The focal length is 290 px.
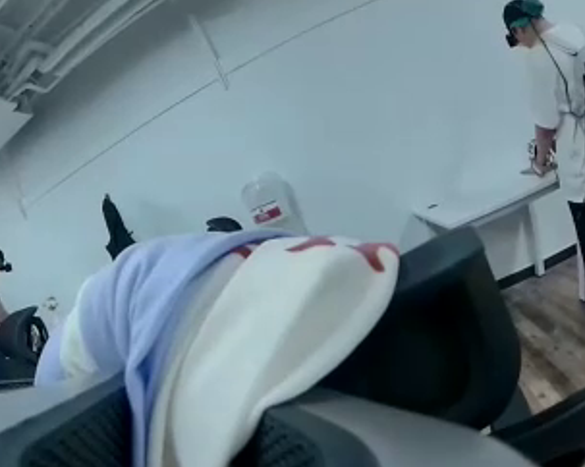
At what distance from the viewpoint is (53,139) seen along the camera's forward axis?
77.42 inches

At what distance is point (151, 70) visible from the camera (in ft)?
5.978

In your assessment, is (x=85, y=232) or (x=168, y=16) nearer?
(x=168, y=16)

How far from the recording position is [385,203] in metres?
1.905

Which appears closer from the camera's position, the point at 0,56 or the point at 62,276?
the point at 0,56

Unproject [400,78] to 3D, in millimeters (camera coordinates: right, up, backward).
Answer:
(717, 930, -1745)

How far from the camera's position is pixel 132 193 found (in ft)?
6.575

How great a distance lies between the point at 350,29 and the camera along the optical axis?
5.595 feet

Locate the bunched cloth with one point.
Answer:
(203, 394)

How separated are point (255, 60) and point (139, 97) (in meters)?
0.930

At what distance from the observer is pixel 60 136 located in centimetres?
195.8

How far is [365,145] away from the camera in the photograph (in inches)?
72.61

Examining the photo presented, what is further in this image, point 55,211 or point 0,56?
point 55,211

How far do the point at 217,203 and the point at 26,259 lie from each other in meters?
2.307

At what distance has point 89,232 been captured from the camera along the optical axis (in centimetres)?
208.7

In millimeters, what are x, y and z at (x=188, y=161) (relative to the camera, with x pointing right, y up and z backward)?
(-718, 522, -1932)

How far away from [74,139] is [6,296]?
2.224m

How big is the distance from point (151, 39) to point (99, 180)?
49.00 inches
